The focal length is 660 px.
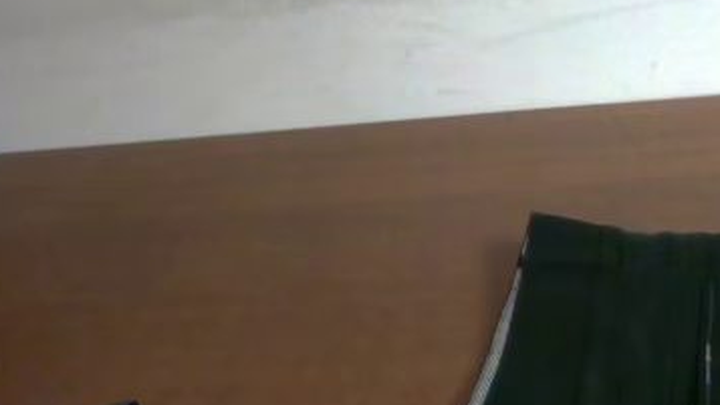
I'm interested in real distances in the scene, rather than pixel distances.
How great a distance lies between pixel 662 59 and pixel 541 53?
112 millimetres

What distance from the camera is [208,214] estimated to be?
1.786 feet

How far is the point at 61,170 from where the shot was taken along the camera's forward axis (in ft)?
2.21

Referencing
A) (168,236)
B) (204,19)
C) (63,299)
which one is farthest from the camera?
(204,19)

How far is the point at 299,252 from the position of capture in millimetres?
469

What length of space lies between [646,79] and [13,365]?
534mm

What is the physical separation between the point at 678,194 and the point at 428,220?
0.18m

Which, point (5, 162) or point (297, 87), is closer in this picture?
point (297, 87)

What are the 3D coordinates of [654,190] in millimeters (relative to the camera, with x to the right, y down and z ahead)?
(215, -9, 452)

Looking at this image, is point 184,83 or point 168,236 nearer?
point 168,236

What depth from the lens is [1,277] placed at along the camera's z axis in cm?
51.9

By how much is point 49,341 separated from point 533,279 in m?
0.30

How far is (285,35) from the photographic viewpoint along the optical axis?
24.32 inches

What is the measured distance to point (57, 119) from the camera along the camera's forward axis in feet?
2.32

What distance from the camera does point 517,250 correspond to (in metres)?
0.42

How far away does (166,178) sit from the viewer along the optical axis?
2.019 ft

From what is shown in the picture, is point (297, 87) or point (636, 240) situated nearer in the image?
point (636, 240)

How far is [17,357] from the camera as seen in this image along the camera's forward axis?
43.0 centimetres

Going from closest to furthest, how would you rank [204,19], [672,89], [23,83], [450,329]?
[450,329]
[672,89]
[204,19]
[23,83]

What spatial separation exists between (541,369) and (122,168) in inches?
18.39

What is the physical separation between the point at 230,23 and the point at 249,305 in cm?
30.2

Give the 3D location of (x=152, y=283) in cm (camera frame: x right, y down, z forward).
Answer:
(-13.7, 5.5, 47.2)

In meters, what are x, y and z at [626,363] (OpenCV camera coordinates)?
(0.136, 0.083, 0.317)
